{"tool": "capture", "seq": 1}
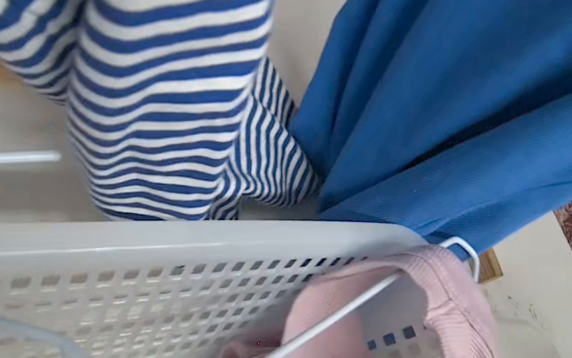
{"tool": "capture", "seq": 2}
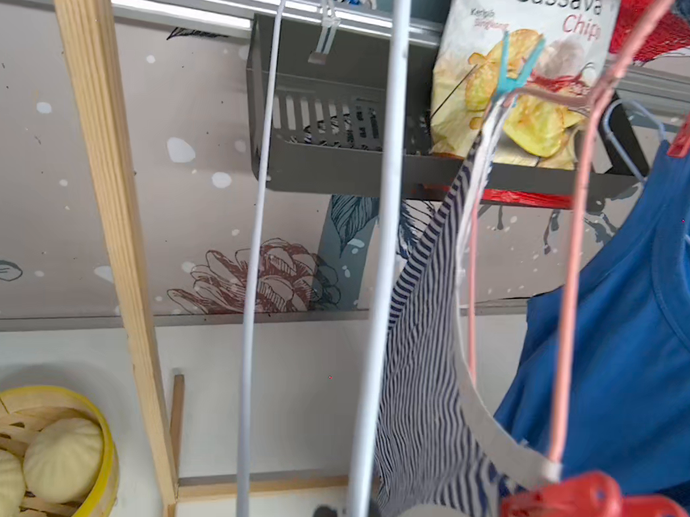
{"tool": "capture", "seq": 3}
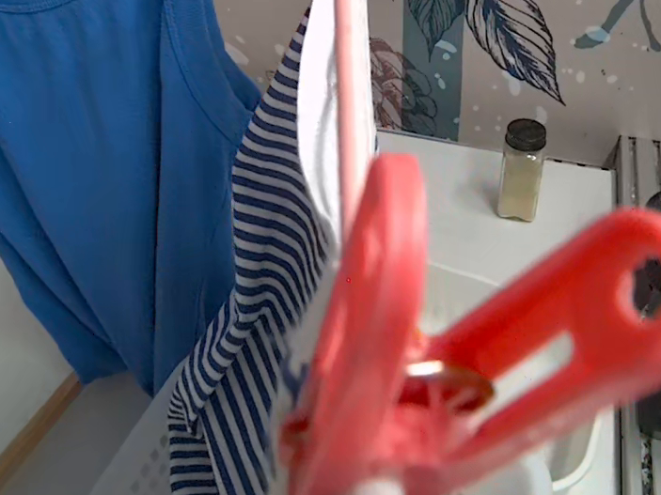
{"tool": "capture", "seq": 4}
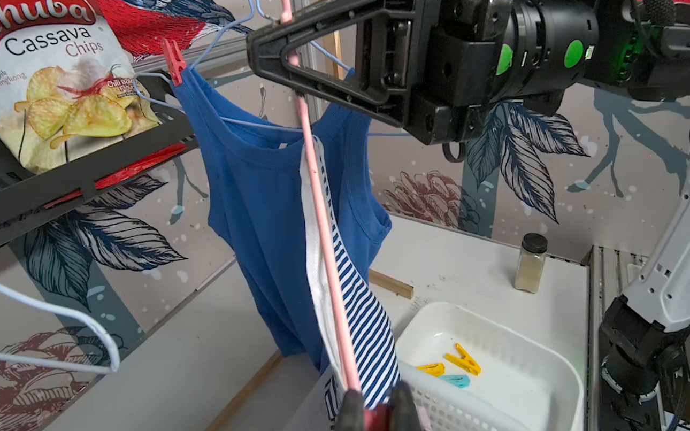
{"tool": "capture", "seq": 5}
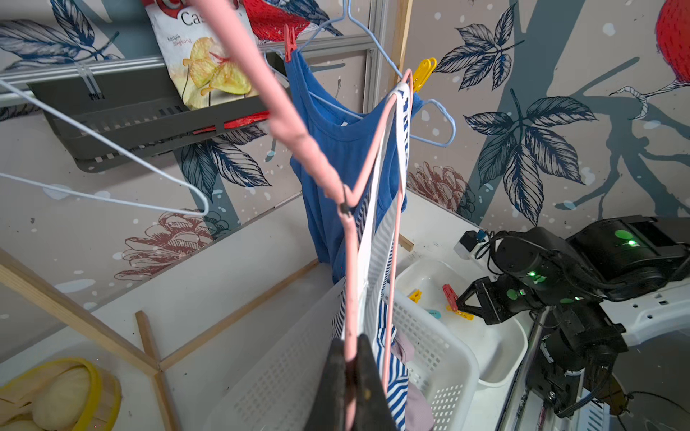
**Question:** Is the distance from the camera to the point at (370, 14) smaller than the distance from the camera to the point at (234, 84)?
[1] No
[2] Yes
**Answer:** [1]

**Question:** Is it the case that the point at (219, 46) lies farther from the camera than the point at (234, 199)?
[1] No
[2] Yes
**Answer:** [1]

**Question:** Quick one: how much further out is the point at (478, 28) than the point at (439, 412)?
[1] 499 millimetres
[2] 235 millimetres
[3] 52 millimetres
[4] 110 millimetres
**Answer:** [2]

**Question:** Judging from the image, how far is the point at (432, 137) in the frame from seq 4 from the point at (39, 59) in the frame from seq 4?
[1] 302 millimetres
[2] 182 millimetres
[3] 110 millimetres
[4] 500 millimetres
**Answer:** [4]

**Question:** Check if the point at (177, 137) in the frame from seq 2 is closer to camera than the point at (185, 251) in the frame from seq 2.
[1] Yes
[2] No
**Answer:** [1]

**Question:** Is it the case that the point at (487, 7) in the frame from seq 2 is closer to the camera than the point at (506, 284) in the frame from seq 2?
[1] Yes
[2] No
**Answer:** [1]

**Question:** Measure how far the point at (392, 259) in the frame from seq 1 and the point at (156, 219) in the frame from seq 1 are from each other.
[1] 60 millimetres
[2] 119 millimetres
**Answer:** [2]

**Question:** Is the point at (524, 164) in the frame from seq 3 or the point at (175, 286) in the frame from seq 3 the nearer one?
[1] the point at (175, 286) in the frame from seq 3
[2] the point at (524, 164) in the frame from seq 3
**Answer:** [1]

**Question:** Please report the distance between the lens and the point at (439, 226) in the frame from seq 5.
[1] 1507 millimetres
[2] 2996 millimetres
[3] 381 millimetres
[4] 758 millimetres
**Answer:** [4]

